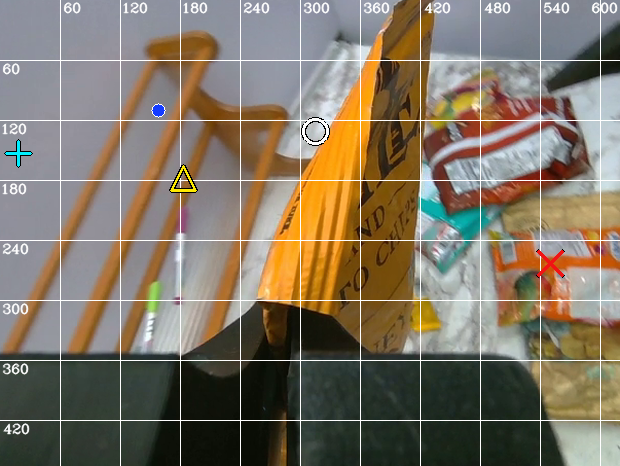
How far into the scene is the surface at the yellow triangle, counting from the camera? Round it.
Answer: It's about 60 cm away.
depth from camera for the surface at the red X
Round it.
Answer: 48 cm or so.
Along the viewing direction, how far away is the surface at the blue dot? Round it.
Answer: About 56 cm from the camera.
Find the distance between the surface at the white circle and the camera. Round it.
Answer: 77 cm, roughly.
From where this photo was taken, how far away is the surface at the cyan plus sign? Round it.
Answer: Depth: 46 cm.
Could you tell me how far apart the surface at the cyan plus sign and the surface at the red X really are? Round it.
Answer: Roughly 64 cm.
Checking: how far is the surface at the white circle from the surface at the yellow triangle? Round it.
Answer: Approximately 28 cm.
